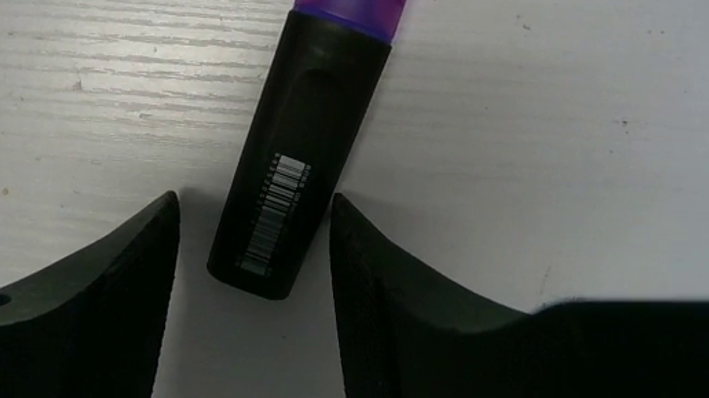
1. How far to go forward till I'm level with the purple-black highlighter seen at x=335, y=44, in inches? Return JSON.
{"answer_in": 0.9}
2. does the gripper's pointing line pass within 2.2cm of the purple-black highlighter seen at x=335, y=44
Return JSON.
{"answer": false}
